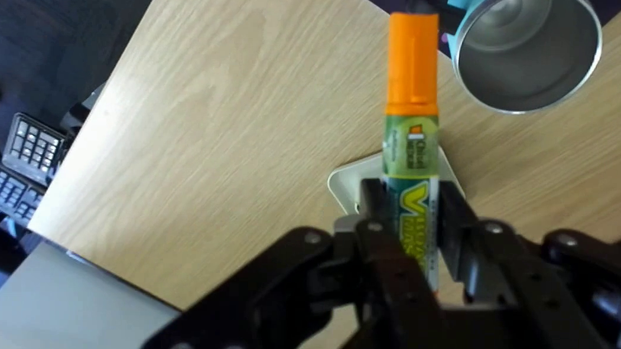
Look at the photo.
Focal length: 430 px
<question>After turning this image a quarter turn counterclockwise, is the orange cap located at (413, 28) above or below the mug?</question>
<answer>Below</answer>
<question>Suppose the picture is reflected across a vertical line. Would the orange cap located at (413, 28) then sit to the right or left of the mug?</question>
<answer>Right</answer>
